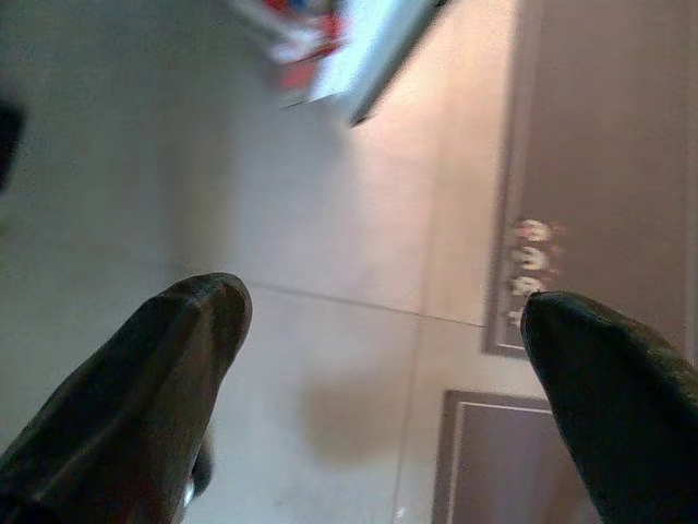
Operator: Order the spot at pixel <431, 277> and the spot at pixel <214, 475> by distance to the camera: which is closest?
Robot: the spot at pixel <214, 475>
Operator: Give me the range from the camera to the spot at pixel <447, 260>. Use cm.
Robot: 69.3 centimeters
Operator: From this vantage point, how far off is the spot at pixel <289, 337> in cm?
Robot: 61.8 centimeters
Operator: Which is farther out, the spot at pixel <446, 265> or the spot at pixel <589, 119>?
Robot: the spot at pixel <589, 119>
Operator: Camera-to-spot at pixel <292, 405> range in cm?
Robot: 61.2 centimeters
